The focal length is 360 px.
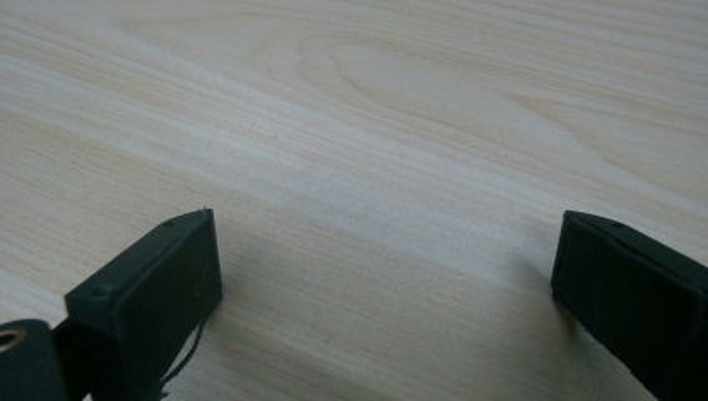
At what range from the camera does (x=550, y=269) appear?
0.334 ft

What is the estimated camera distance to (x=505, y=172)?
116 millimetres

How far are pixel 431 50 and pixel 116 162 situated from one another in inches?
4.72

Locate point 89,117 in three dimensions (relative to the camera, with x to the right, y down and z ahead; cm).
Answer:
(-9.2, -2.9, 12.6)

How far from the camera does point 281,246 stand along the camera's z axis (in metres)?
0.104

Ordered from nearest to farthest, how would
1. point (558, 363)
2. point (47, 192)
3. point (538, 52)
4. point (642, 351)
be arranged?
point (642, 351)
point (558, 363)
point (47, 192)
point (538, 52)

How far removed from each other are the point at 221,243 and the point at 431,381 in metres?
0.068

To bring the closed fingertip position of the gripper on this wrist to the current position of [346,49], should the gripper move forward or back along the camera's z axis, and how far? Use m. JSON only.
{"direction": "forward", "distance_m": 0.029}

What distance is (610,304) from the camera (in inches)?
2.77

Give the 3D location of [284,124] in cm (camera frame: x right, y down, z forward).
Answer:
(-2.4, -2.6, 12.5)

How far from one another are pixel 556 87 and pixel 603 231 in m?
0.082

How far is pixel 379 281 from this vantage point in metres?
0.100

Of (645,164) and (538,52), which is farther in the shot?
(538,52)

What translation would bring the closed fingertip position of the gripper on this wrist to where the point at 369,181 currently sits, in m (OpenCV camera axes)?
(-0.004, -0.012, 0.002)

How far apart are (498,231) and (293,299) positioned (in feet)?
0.204

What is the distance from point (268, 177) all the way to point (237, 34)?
0.230ft

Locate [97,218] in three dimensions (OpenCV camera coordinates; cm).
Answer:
(-7.7, 0.5, 10.8)

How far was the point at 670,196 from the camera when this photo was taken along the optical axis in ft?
0.369

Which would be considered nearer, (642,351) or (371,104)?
(642,351)

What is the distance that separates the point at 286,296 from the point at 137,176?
63mm

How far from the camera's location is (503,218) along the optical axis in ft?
0.357

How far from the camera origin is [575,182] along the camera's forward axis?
0.115 meters

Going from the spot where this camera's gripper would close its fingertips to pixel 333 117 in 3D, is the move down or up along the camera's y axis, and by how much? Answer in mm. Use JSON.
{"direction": "up", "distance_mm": 35}

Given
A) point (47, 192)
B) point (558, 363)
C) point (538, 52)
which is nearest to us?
point (558, 363)

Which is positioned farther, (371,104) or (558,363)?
(371,104)

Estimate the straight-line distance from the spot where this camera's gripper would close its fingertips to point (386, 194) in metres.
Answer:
0.008

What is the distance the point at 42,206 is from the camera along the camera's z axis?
0.362 feet
